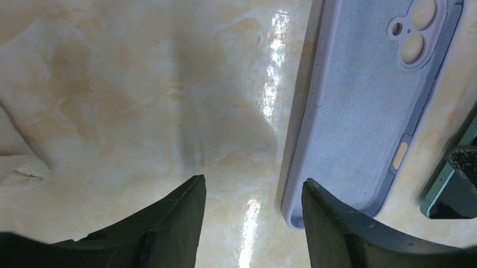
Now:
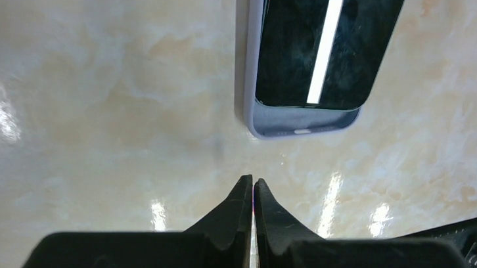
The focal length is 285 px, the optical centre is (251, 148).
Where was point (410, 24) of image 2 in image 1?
[436, 133]
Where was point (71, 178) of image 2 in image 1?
hidden
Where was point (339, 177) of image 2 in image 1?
hidden
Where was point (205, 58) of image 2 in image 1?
[260, 167]
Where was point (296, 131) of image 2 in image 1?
hidden
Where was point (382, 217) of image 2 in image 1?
out of view
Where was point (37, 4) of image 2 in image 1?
[137, 137]
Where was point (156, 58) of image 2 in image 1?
[221, 169]
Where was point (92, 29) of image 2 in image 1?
[175, 151]
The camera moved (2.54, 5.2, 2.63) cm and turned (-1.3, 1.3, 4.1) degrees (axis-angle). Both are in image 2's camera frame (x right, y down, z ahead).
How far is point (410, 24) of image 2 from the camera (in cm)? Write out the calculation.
Same point in image 1: (436, 133)
Lens distortion: small
With the camera's turn undone = (436, 133) rotated by (1.3, -1.3, -4.1) degrees = (426, 114)
Disparity in y = 114 − 24 = 90 px
Pixels from centre = 114 − 148 = -34 px
Depth = (focal length × move down − pixels from centre × move ahead) ÷ disparity = (285 × 5.2 − (-34) × 2.63) ÷ 90 = (1482 − (-89.42)) ÷ 90 = 1571.42 ÷ 90 = 17.5 cm
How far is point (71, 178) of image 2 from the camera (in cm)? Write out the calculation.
Same point in image 1: hidden, so can't triangulate
Depth ≈ 14.8 cm
